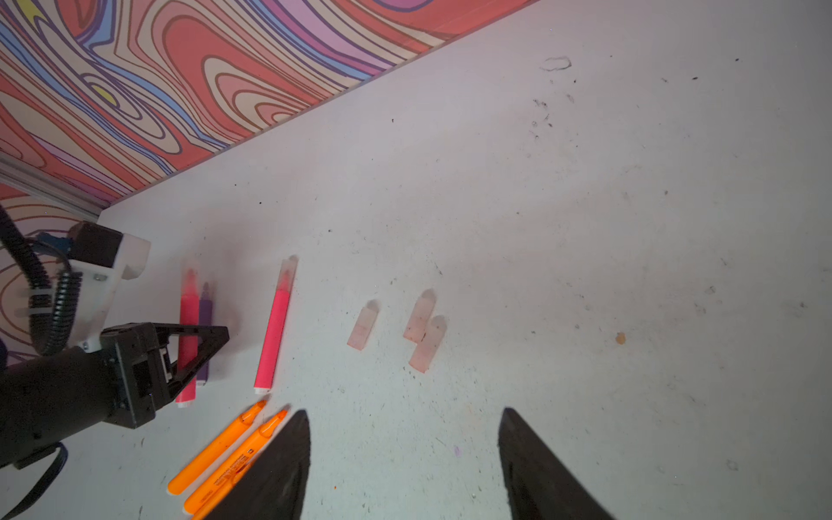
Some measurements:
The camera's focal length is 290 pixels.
[request] To get closer to the purple pen @ column 206, row 306, which way should the gripper slide sideways in the camera's view, right or left?
a: right b: left
[reply] b
[request] If I crop the image to keep only what lies right of the gripper, will the purple pen @ column 206, row 306 still be in the crop?
a: no b: yes
[reply] a
[request] Does the orange pen @ column 244, row 421 lie within pixel columns 0 to width / 2?
a: yes b: no
[reply] a
